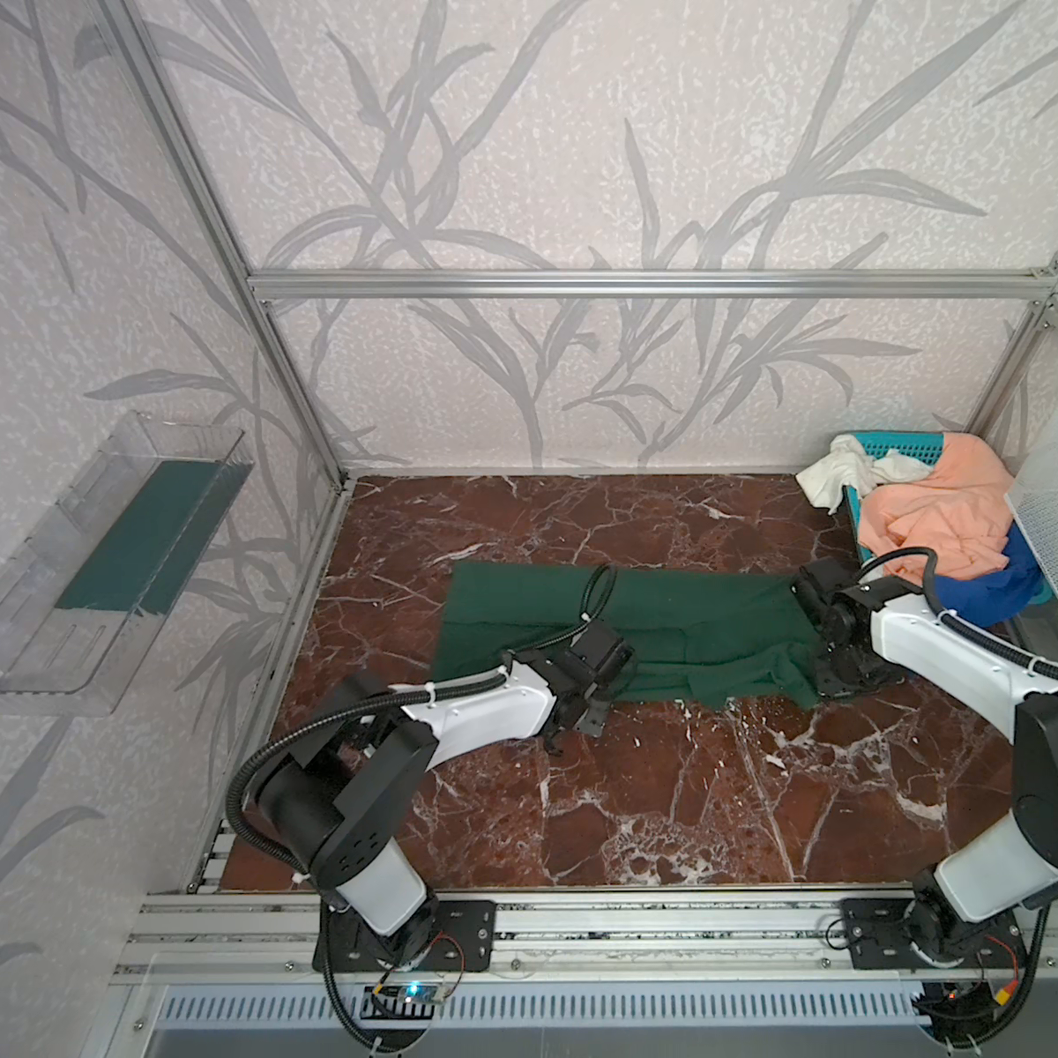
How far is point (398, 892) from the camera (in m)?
0.611
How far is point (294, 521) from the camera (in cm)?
115.4
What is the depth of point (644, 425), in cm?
121.0
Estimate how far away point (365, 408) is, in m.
1.166
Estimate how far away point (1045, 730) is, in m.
0.453
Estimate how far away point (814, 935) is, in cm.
76.8
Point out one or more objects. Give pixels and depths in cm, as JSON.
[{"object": "right base wiring bundle", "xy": [976, 1013], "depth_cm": 71.4}, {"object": "white t-shirt", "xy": [845, 471], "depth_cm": 109.4}, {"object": "teal plastic laundry basket", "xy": [929, 445], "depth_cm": 116.7}, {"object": "aluminium frame crossbar", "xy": [988, 285], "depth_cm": 97.1}, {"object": "aluminium base rail", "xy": [587, 936], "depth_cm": 76.2}]
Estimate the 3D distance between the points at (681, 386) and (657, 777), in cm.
65.0
